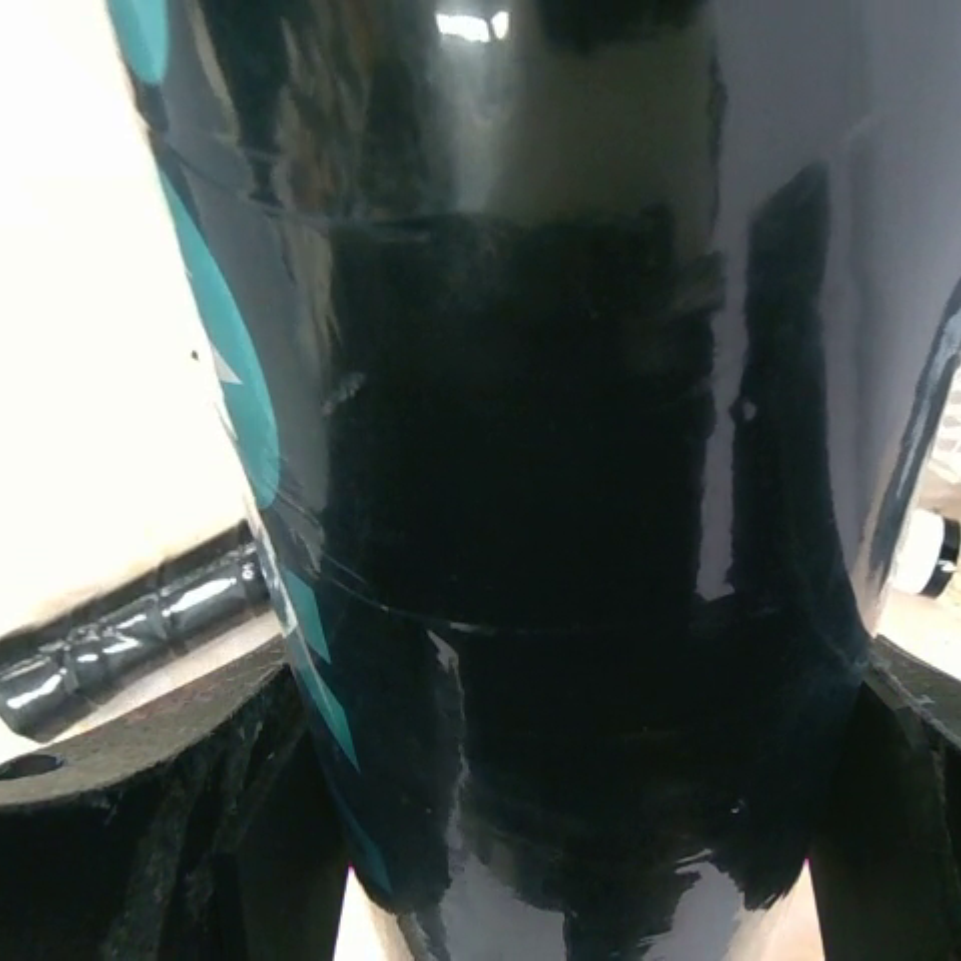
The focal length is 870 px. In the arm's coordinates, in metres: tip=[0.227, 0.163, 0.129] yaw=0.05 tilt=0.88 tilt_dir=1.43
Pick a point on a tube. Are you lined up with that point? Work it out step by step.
Tube: pixel (587, 231)
Going straight down, the gripper lands at: (586, 605)
Error right in the image ≈ -0.020 m
Error up in the image ≈ 0.037 m
Image right, in the arm's axes = (cos(yaw), sin(yaw)) = (cos(0.05), sin(0.05)) = (0.999, 0.050)
Image up, in the arm's axes = (-sin(yaw), cos(yaw)) = (-0.050, 0.999)
Move = error right · image right + error up · image up = -0.020 · (0.999, 0.050) + 0.037 · (-0.050, 0.999) = (-0.022, 0.036) m
Goal = tip + move = (0.227, 0.163) + (-0.022, 0.036) = (0.205, 0.199) m
Length of the move = √((-0.022)² + 0.036²) = 0.042 m
Lined up (within 0.02 m)? 0.042 ≥ 0.02, so no
